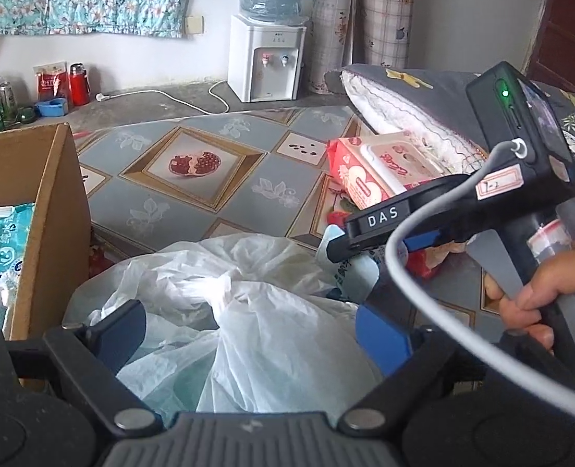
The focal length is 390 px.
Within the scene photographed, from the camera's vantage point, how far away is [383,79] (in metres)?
0.565

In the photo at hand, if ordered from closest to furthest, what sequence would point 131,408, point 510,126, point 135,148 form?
point 131,408 → point 510,126 → point 135,148

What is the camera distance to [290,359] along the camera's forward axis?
0.180 meters

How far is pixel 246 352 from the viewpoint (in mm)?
180

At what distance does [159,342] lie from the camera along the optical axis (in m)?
0.186

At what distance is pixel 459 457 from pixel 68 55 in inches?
74.08

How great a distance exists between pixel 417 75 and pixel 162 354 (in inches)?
25.21

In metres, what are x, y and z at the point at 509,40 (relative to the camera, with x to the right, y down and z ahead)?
(1.593, -1.309, 2.179)

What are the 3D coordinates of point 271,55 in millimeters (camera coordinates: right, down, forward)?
(-58, -754, 1542)

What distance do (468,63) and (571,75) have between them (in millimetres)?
849

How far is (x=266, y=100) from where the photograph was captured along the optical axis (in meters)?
1.692

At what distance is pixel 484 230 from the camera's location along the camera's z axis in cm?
23.3

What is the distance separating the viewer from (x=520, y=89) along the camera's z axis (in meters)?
0.181

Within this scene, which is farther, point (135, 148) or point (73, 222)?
point (135, 148)

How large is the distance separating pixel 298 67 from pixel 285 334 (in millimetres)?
1649

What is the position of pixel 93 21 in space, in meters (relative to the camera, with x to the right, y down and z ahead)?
(-0.818, -0.908, 1.346)

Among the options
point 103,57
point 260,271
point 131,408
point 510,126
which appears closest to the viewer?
point 131,408

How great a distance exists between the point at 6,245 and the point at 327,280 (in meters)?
0.264

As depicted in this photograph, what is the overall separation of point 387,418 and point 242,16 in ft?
5.662

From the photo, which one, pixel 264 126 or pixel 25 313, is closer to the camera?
pixel 25 313

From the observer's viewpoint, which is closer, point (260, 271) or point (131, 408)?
point (131, 408)

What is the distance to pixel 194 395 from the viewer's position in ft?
0.556

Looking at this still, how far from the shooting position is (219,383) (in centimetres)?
17.3
